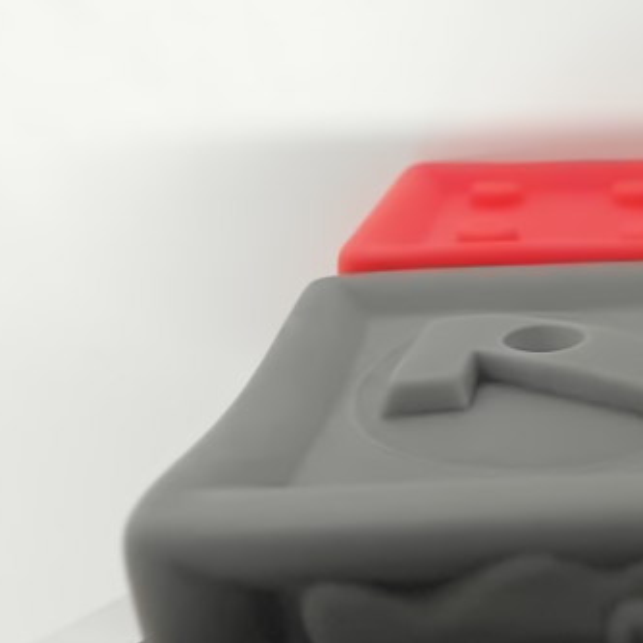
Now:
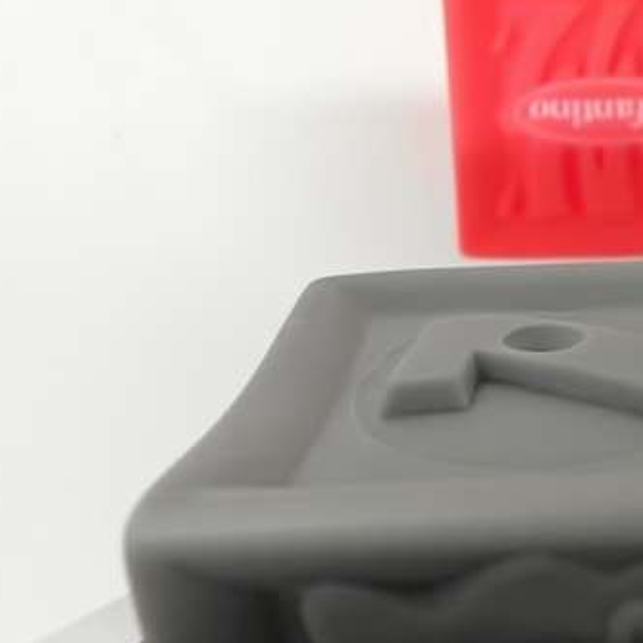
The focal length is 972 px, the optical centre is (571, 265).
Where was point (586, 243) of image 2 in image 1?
hidden
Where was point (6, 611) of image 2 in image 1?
out of view
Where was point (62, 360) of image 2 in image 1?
out of view
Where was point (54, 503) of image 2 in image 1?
out of view
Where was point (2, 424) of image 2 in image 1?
out of view
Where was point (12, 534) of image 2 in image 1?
out of view
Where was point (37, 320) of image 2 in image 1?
out of view
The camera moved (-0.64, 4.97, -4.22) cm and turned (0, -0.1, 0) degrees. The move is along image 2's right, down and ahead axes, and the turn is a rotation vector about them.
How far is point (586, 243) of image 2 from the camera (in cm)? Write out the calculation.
Match in image 1: hidden, so can't triangulate
Depth by eye ≈ 17.2 cm
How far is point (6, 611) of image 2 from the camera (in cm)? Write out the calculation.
Match in image 1: out of view, so can't triangulate
Depth by eye ≈ 25.4 cm
